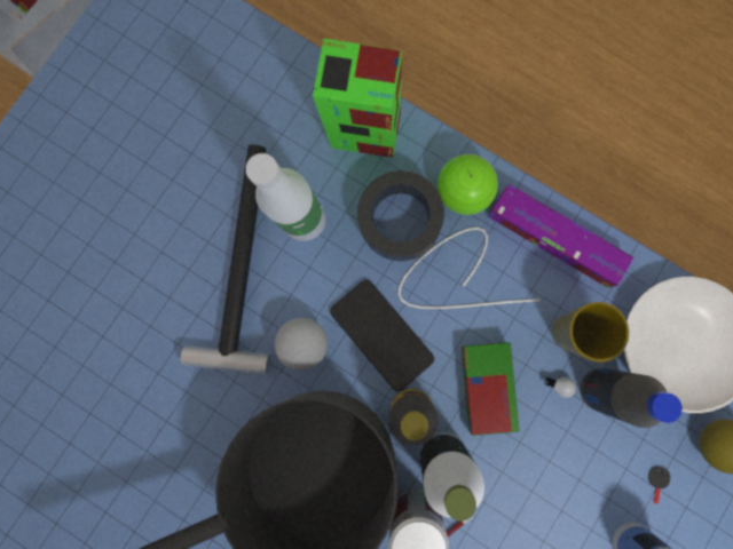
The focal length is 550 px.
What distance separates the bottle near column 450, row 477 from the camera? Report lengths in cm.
approx. 55 centimetres

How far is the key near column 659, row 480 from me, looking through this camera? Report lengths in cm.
approx. 69 centimetres

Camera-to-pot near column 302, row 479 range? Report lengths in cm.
approx. 72 centimetres

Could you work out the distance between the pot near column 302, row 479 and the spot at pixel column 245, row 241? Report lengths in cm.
approx. 32 centimetres

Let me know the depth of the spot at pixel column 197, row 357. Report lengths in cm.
approx. 72 centimetres

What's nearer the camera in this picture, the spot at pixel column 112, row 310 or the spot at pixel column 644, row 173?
the spot at pixel column 112, row 310

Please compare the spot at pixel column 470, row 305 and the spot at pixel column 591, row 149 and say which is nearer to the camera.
the spot at pixel column 470, row 305

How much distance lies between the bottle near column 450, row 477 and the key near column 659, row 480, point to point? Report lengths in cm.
approx. 34 centimetres

